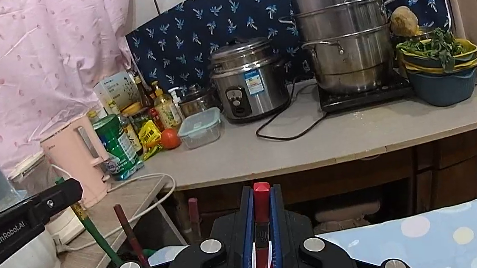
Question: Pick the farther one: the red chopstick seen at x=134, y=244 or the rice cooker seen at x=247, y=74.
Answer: rice cooker

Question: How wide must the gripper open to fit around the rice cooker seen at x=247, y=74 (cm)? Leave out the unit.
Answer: 23

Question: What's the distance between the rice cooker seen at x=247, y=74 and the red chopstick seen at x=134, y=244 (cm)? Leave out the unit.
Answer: 67

